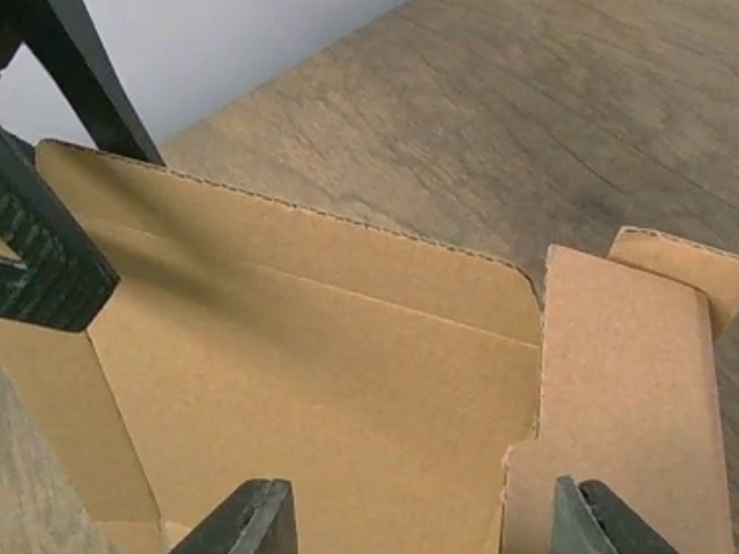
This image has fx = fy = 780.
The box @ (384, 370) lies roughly 0.09 metres from the fingertips.
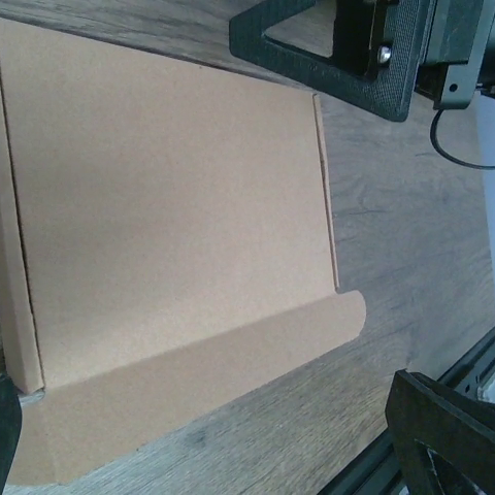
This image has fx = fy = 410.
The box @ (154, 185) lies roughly 0.10 metres from the fingertips.
